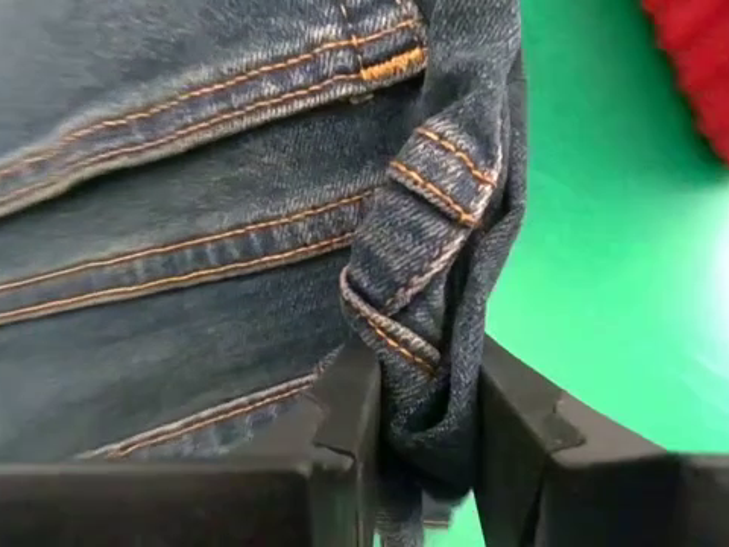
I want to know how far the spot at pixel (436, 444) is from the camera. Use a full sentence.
Along the camera's viewing axis, the spot at pixel (436, 444) is 3.5 inches out.
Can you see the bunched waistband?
Yes
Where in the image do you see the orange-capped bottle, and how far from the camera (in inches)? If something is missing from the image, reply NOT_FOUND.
NOT_FOUND
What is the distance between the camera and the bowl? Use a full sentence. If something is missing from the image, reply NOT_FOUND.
NOT_FOUND
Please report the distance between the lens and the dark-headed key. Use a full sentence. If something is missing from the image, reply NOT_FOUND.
NOT_FOUND
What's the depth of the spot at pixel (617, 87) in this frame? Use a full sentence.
The spot at pixel (617, 87) lies at roughly 13.1 inches from the camera.
